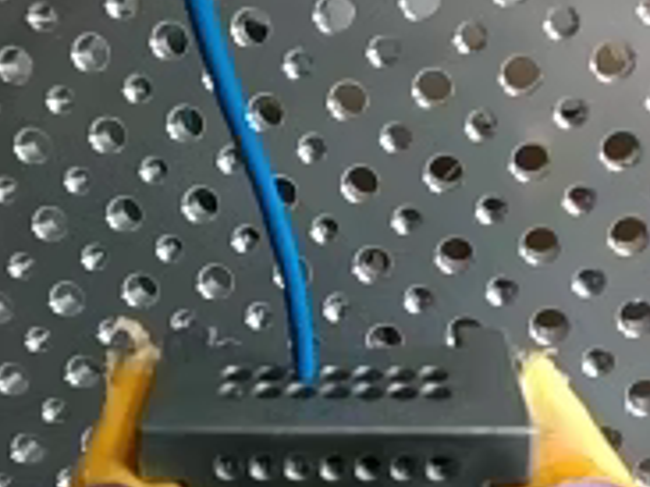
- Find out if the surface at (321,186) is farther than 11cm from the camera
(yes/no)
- yes
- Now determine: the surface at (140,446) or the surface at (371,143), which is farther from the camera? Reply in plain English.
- The surface at (371,143) sits farther back.
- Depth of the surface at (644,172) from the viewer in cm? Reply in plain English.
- The depth is 24.3cm.
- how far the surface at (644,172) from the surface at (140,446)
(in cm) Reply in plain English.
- Straight line: 16.5cm.
